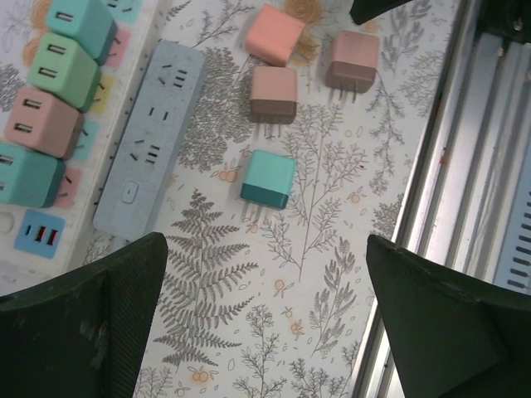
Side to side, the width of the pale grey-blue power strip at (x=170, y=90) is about 1.9 inches.
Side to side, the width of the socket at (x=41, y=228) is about 1.3 inches.
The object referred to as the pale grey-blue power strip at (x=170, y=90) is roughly 6.8 inches long.
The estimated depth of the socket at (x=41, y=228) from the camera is 10.4 inches.
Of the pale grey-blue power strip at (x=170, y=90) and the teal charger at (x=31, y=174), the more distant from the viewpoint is the pale grey-blue power strip.
